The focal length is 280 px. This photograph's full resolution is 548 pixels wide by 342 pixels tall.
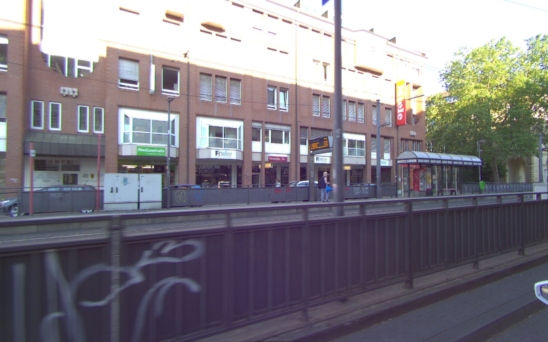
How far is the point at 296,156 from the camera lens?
1035 inches

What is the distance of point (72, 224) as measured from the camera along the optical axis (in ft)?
27.9

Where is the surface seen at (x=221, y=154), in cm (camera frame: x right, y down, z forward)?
(-425, -137, 2198)

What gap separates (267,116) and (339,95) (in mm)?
22385

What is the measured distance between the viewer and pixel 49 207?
1003cm

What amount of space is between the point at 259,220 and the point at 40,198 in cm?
773

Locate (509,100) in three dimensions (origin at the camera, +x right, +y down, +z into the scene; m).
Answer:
(31.01, -9.32, 37.36)

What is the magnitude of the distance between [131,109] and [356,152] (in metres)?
21.8

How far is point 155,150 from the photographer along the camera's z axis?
769 inches

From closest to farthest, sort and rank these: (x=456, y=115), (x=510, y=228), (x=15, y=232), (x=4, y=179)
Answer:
1. (x=510, y=228)
2. (x=15, y=232)
3. (x=4, y=179)
4. (x=456, y=115)

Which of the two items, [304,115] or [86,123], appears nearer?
[86,123]

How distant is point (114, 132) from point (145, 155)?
2.40 metres

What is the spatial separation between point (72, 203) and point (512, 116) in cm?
4852

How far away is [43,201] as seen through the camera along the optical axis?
9908 mm

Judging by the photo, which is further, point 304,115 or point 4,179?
point 304,115

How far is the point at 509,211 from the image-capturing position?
445 cm

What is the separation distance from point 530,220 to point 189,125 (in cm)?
2032

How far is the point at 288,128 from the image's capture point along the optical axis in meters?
26.1

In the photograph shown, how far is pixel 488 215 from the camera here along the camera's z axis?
4052mm

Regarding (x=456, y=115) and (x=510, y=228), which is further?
(x=456, y=115)

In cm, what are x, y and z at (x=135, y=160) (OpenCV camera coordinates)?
(-1100, -95, 2195)

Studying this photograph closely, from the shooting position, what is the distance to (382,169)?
4112cm

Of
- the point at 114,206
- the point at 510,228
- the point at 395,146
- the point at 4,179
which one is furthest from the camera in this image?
the point at 395,146
